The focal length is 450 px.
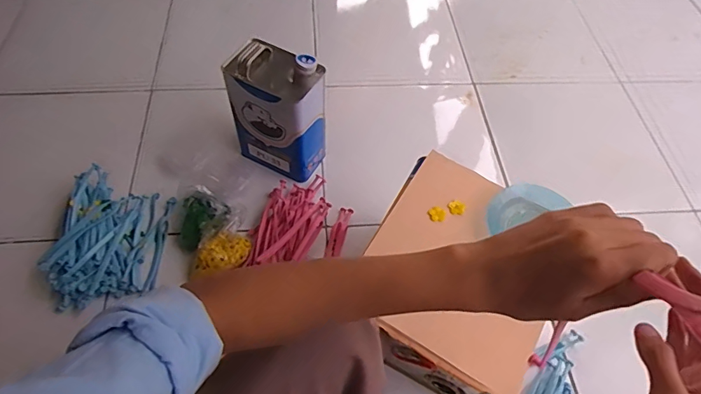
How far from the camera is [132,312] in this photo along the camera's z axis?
27.5 cm

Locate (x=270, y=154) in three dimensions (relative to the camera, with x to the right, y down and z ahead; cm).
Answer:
(-15.8, -8.5, 88.2)

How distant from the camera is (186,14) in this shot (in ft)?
3.922

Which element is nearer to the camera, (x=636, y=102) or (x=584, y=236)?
(x=584, y=236)

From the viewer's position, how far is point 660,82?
1.119 m

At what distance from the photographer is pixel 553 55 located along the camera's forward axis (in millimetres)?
1146

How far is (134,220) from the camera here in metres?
0.821

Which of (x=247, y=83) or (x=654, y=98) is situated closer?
(x=247, y=83)

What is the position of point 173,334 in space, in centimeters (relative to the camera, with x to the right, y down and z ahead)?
(-10.9, 8.5, 27.6)

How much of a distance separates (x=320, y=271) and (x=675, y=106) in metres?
1.136

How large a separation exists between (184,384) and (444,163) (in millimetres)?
473

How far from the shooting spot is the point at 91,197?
0.797 meters

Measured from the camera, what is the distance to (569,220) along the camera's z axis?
11.53 inches

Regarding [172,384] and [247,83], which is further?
[247,83]

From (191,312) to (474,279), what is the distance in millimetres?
190

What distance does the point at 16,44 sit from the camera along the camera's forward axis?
1.039 m

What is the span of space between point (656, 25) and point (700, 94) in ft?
0.957

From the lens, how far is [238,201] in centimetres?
86.9

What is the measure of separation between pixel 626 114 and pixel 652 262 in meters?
0.987

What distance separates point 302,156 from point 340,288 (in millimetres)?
569

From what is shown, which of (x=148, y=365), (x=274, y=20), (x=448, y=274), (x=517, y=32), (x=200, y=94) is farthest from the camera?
(x=274, y=20)

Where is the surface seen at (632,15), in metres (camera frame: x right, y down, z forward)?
(0.810, -0.521, 1.281)

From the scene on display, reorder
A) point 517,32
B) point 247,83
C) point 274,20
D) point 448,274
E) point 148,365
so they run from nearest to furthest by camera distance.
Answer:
point 148,365
point 448,274
point 247,83
point 517,32
point 274,20
